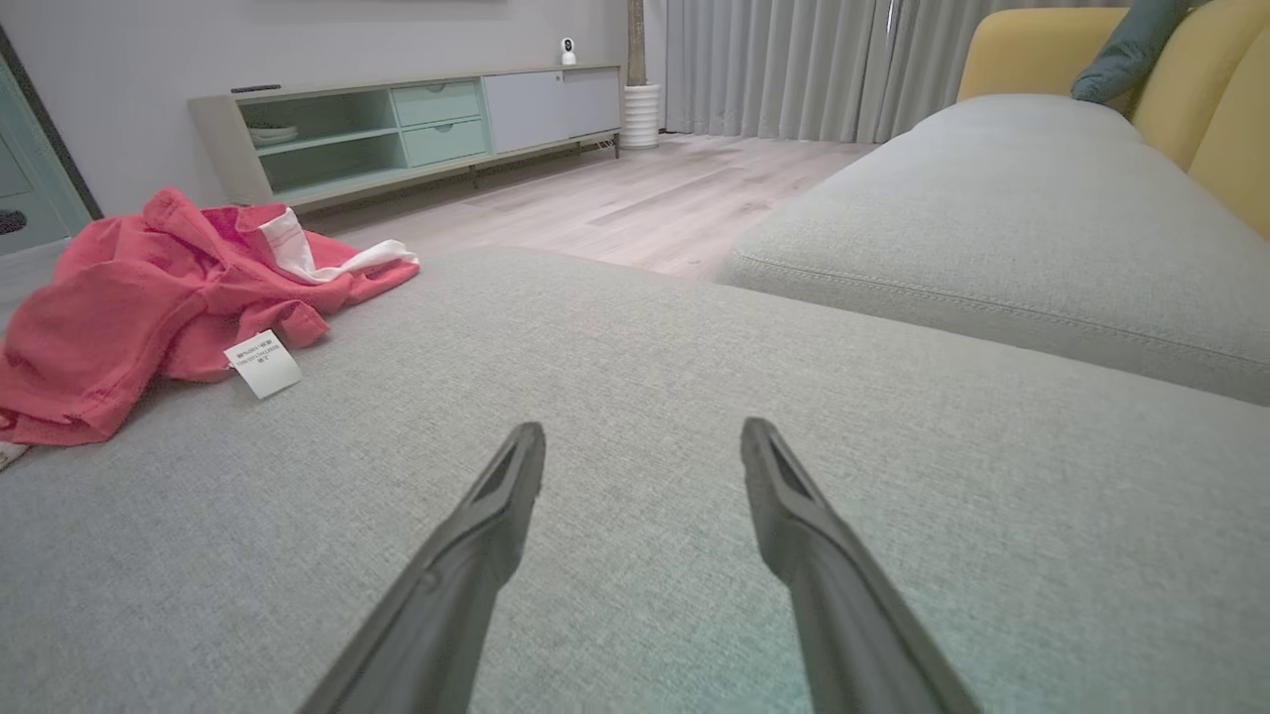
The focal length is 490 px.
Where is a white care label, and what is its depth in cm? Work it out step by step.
Position in the image: (262, 360)
Opposite edges: (248, 339), (281, 389)
Size in pixels = √((281 - 248)² + (389 - 339)²) = 60 px
Actual size ≈ 3.2 cm
Distance = focal length × actual size / size in pixels = 490 × 3.2 / 60 = 26.1 cm
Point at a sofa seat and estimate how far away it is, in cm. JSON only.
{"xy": [1016, 231], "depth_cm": 46.6}
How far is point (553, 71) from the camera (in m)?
2.388
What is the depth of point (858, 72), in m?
2.988
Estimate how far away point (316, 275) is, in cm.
35.5
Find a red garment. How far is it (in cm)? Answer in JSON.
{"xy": [170, 286], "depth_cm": 26.5}
